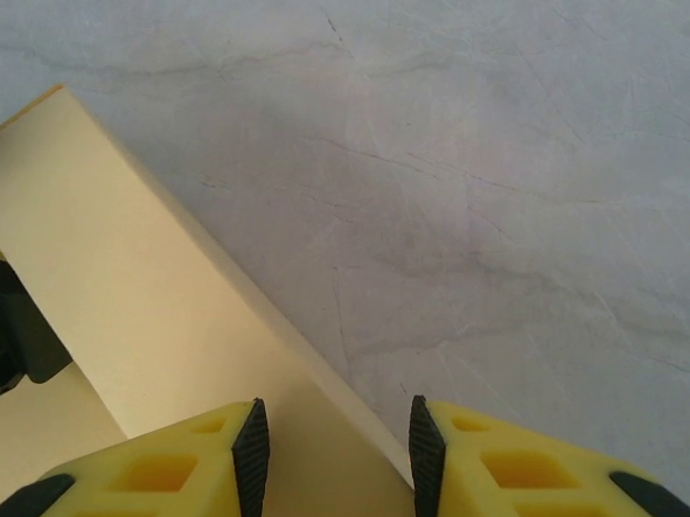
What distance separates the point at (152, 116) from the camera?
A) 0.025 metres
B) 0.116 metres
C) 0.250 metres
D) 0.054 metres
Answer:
C)
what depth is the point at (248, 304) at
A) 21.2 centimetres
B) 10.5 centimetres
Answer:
B)
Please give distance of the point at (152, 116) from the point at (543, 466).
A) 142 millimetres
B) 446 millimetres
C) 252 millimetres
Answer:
C)
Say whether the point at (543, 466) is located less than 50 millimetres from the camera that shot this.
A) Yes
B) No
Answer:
B)
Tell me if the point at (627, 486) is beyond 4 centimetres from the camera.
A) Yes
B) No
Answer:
A)
